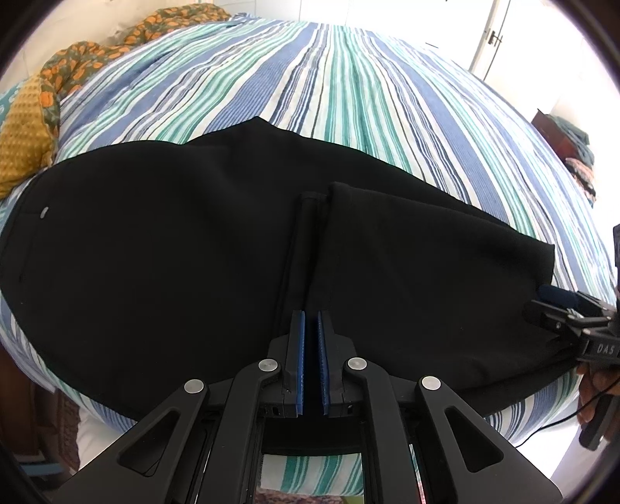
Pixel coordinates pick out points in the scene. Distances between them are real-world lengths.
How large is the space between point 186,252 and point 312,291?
72mm

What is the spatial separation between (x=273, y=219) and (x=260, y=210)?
1.0cm

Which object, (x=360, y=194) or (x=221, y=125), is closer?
(x=360, y=194)

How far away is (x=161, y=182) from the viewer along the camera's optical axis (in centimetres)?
13.2

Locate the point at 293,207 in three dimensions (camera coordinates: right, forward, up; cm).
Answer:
(-0.9, 14.4, 3.0)

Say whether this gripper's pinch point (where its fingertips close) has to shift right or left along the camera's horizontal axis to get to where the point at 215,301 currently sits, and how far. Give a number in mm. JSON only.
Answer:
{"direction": "left", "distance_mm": 46}

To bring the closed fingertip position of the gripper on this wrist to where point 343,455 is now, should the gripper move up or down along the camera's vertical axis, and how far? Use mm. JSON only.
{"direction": "down", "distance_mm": 63}

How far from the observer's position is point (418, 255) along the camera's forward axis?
139 millimetres

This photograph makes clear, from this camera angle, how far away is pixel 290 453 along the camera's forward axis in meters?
0.084

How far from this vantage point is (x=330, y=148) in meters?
0.179

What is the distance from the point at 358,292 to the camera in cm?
12.2

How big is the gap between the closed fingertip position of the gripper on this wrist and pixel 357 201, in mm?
77

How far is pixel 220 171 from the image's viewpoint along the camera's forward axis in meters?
0.150

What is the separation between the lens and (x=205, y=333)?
0.348ft

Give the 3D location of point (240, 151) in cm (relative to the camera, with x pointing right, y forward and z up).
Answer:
(-5.1, 16.6, 8.1)

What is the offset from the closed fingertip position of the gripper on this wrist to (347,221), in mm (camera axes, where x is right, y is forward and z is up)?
(23, 4, 55)

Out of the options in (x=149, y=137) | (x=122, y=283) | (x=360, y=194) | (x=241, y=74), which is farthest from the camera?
(x=241, y=74)

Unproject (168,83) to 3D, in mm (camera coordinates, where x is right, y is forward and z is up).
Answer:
(-253, 293, 317)

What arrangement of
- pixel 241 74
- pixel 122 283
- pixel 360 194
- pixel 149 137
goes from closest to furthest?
1. pixel 122 283
2. pixel 360 194
3. pixel 149 137
4. pixel 241 74

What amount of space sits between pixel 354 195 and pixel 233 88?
0.290 metres

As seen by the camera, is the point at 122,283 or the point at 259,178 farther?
the point at 259,178

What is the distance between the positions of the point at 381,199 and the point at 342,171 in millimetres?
42

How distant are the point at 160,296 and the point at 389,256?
0.129m

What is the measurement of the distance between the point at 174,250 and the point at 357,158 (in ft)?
0.488

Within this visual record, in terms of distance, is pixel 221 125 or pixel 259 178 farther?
pixel 221 125

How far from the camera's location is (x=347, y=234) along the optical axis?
13.2cm

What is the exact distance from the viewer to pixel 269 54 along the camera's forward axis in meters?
0.383
